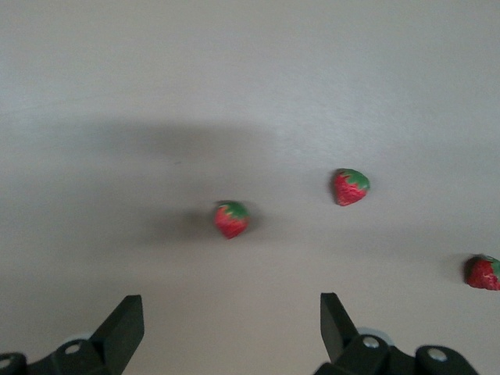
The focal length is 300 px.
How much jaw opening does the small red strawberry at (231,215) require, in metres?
Around 0.034 m.
